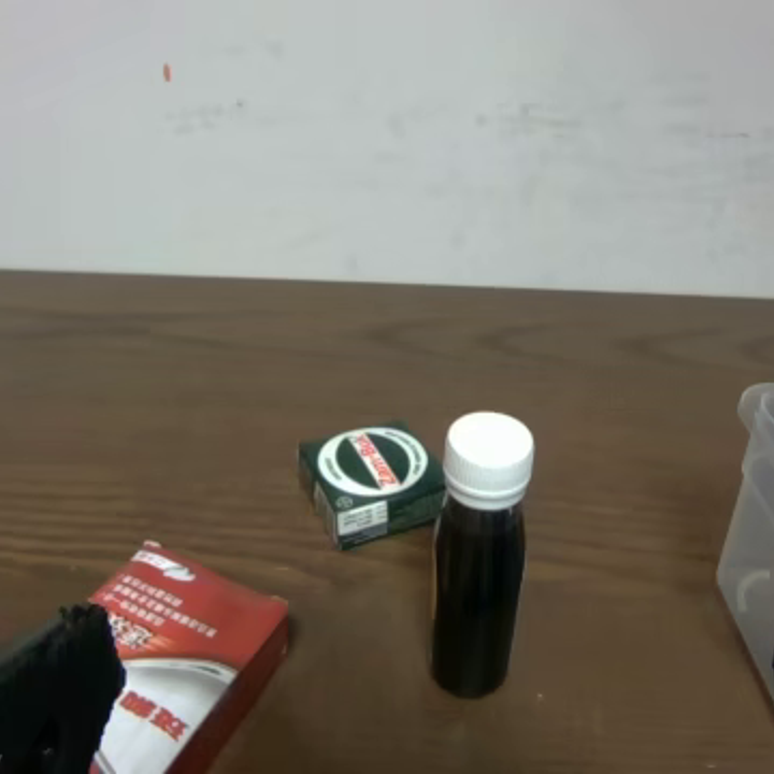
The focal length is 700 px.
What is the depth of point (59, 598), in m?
0.31
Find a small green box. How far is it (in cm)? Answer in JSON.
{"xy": [370, 476], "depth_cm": 34.8}
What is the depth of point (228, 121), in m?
0.55
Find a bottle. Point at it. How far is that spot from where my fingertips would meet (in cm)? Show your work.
Where the fingertips would meet: at (423, 635), depth ≈ 9.5 cm
Bottle: at (491, 448), depth ≈ 22.9 cm
Ahead = object depth - fingertip depth = 22.9 - 9.5 = 13.4 cm
Right of the fingertips ≈ 2.1 cm
Down from the fingertips ≈ -1.4 cm
Total distance = √(ahead² + right² + down²) = √(13.4² + 2.1² + (-1.4)²) = 13.6 cm
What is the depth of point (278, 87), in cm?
53.6
